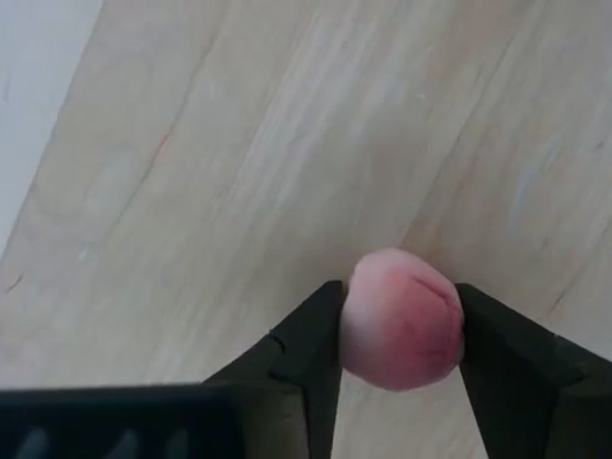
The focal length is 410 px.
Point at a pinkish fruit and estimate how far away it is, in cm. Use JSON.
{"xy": [402, 319], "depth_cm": 8.3}
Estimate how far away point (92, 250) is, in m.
0.106
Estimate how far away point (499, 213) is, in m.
0.105
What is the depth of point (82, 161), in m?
0.103
